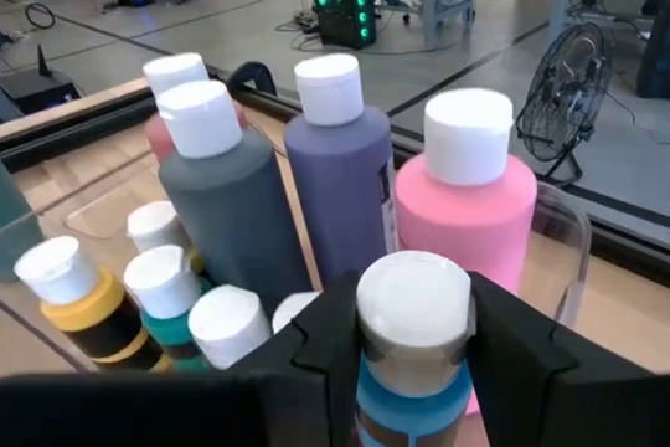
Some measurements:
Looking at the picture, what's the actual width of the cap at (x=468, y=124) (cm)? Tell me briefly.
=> About 2.6 centimeters, judging by the image.
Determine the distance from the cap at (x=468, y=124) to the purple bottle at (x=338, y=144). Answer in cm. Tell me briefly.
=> Roughly 6.8 centimeters in a straight line.
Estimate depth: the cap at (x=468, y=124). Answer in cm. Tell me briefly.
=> That's 12.0 centimeters.
